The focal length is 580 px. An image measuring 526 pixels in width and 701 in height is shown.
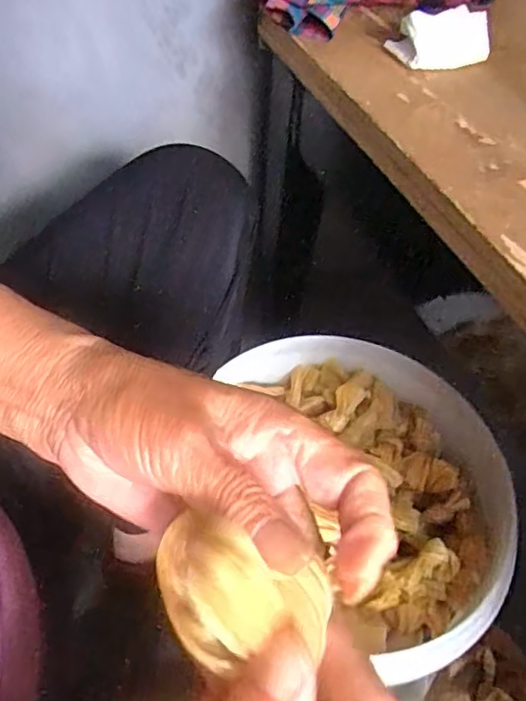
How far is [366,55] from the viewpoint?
18.52 inches

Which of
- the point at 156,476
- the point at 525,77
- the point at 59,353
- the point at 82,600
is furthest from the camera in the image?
the point at 82,600

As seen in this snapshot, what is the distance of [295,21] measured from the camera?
462mm

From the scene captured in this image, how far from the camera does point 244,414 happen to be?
0.218 m

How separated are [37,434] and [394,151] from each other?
0.288 metres

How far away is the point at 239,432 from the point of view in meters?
0.216

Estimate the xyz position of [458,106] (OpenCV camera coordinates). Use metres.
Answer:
(0.136, -0.173, 0.421)

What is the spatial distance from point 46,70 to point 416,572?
22.69 inches

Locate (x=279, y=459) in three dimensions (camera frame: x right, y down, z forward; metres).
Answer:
(0.005, 0.039, 0.217)

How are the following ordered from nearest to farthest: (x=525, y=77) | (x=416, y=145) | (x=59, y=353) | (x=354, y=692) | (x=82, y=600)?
1. (x=354, y=692)
2. (x=59, y=353)
3. (x=416, y=145)
4. (x=525, y=77)
5. (x=82, y=600)

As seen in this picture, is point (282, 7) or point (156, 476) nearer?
point (156, 476)

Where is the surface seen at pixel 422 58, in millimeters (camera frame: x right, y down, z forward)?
(120, -223, 450)

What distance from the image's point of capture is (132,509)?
0.231m

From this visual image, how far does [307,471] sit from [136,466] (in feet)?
0.201

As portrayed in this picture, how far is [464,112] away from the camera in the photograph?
415 millimetres

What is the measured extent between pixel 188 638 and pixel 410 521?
316mm

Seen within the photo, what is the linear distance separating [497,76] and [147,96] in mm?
360

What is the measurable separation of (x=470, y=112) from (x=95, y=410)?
0.342 m

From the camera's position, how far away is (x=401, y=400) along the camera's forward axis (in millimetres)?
554

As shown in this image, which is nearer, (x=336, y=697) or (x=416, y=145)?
(x=336, y=697)

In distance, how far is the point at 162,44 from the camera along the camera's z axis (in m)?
0.590

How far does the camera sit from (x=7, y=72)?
0.565 m

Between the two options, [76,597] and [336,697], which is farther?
[76,597]
